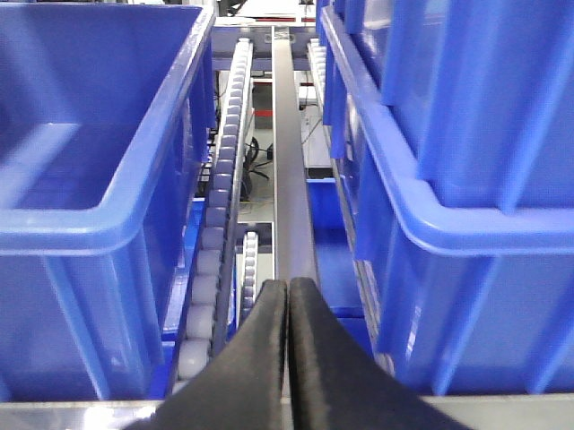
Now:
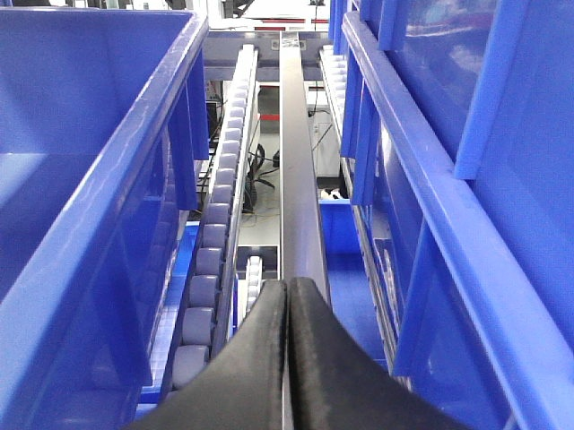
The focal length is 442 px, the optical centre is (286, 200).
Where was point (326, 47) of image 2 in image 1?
[312, 40]
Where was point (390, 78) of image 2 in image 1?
[352, 53]
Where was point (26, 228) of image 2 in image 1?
[74, 177]
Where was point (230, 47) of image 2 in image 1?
[228, 40]
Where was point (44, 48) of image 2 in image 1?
[83, 36]
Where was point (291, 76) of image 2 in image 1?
[282, 65]
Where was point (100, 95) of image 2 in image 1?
[126, 75]
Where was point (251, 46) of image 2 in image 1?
[247, 39]
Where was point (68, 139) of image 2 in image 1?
[99, 112]
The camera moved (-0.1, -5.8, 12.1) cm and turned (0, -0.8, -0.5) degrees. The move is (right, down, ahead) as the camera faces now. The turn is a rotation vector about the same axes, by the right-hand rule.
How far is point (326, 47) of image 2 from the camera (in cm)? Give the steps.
In image 1: (312, 40)
Lens distortion: small
Without the rotation = (312, 40) rotated by (0, 0.8, 0.5) degrees = (320, 40)
Disparity in y = 40 - 47 = -7 px, too small to triangulate
Depth ≈ 98.3 cm
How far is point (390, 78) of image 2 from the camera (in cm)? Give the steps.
In image 1: (352, 53)
Lens distortion: small
Without the rotation = (352, 53) rotated by (0, 0.8, 0.5) degrees = (360, 53)
Disparity in x = 360 - 390 = -30 px
Pixels from centre = 360 - 286 = 74 px
Depth = (focal length · move right - pixels from centre · move ahead) / disparity = (442 · (-0.1) - 74 · 12.1) / (-30) = (-44.2 - 895.4) / (-30) = -939.6 / (-30) = 31.3 cm
